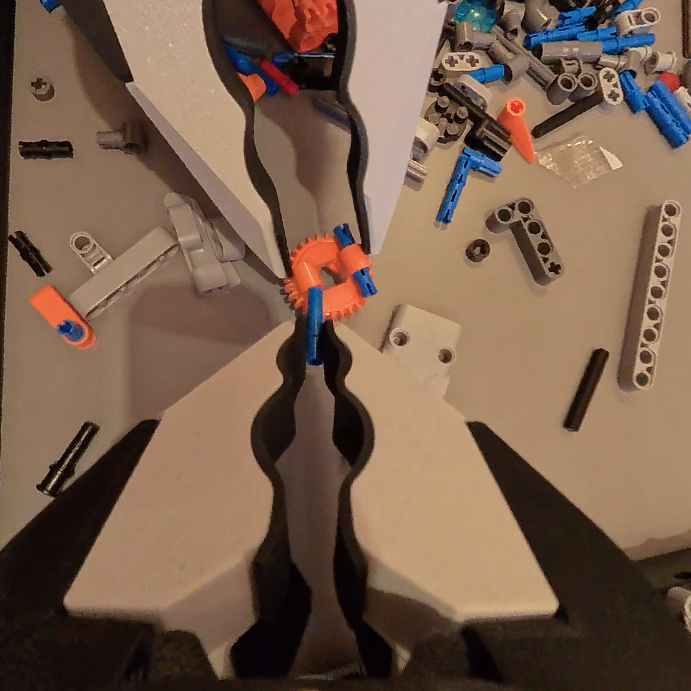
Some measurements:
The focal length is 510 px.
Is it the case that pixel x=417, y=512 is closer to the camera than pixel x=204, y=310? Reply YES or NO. YES.
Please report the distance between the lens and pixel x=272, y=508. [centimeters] Approximately 7.5 cm.
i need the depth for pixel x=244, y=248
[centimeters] Approximately 16.9 cm.
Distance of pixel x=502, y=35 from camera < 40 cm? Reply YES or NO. YES.
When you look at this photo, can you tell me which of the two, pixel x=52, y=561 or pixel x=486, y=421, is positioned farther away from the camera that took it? Pixel x=486, y=421.
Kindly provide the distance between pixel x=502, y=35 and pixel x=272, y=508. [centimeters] Approximately 20.3 cm.
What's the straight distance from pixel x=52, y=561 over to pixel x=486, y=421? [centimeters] Approximately 14.2 cm.
